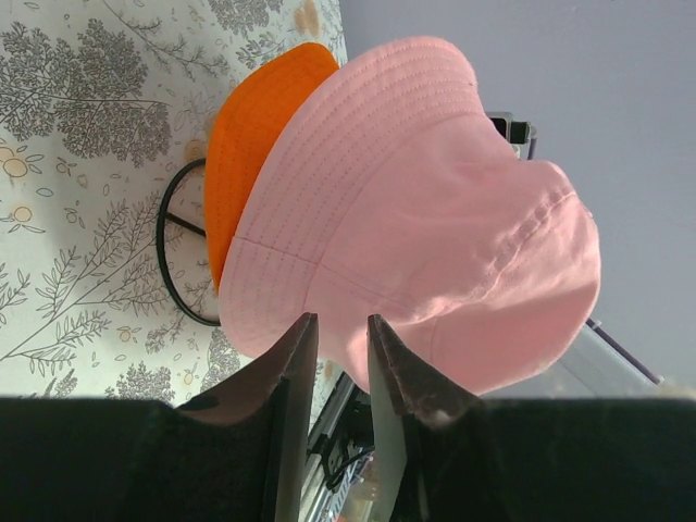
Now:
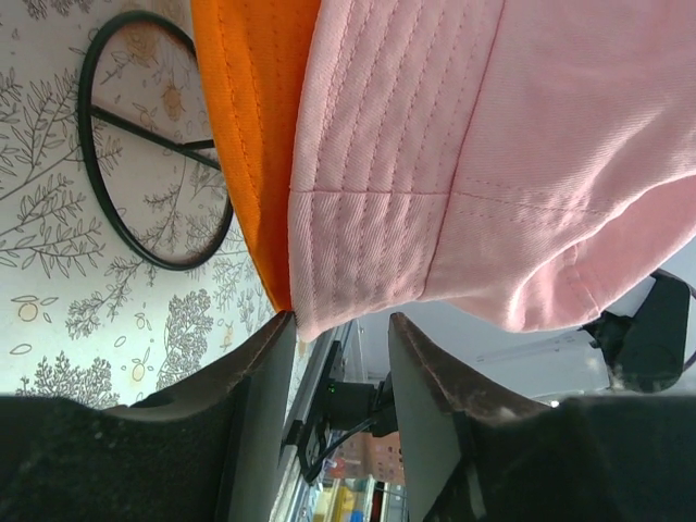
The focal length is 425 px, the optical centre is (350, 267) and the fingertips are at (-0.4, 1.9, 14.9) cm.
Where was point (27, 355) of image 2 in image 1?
[123, 361]
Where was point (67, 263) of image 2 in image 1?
[147, 307]
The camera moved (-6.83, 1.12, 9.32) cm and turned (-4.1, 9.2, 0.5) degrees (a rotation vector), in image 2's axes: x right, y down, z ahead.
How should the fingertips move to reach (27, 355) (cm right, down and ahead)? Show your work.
Same point in image 1: (123, 361)
Lens distortion: small, but the shift is too small to rely on once the turn is undone
Depth ≈ 16.1 cm
Right of the camera ≈ -12.4 cm
Down from the camera ≈ 3.4 cm
From the fingertips = (right, down, depth) − fingertips = (-12.4, 3.4, 16.1) − (-0.4, 1.9, 14.9) = (-12.0, 1.5, 1.2) cm
If I closed now, would that point be between the fingertips? no
